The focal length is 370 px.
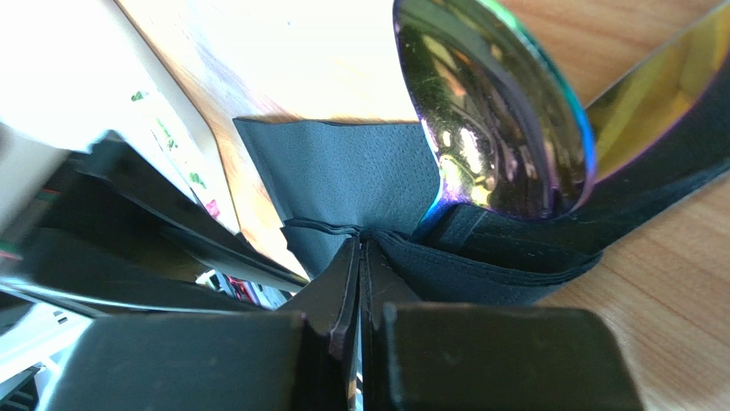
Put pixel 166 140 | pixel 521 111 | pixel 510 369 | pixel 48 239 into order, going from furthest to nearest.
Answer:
pixel 166 140
pixel 48 239
pixel 521 111
pixel 510 369

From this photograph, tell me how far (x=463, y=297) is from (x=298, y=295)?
1.91 inches

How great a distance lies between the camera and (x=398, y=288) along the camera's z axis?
92 mm

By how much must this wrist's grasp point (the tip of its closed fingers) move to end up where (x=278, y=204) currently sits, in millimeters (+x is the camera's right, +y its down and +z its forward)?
(-47, -17, 65)

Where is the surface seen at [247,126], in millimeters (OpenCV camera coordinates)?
(-60, -41, 196)

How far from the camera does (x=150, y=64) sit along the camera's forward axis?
29.5 centimetres

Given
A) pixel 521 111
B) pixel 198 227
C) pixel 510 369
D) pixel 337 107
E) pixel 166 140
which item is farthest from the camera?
pixel 166 140

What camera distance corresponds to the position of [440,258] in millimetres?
102

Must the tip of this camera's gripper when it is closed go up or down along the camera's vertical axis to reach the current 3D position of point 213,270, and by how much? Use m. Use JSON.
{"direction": "down", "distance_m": 0.025}

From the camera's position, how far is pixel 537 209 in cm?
7.0

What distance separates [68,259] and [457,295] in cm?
15.1

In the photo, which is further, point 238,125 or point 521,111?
point 238,125

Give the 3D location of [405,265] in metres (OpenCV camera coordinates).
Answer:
(0.015, 0.020, 0.121)

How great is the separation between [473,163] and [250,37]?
0.357ft

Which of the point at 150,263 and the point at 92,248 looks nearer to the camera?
the point at 92,248

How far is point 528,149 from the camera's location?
0.214 feet

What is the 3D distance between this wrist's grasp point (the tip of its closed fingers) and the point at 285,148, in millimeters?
57

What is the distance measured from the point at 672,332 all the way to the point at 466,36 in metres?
0.065

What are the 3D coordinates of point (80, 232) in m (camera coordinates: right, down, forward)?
(-0.125, 0.013, 0.163)

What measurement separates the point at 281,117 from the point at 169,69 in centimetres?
19.1

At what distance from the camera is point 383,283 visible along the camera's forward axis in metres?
0.096

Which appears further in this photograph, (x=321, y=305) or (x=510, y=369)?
(x=321, y=305)

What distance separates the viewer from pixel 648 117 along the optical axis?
0.050 meters

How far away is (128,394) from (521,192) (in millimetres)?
68

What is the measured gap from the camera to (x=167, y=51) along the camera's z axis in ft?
0.879

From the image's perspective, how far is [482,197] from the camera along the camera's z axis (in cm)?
8.0

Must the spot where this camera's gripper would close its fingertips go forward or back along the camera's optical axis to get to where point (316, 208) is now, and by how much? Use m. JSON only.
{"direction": "forward", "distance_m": 0.022}
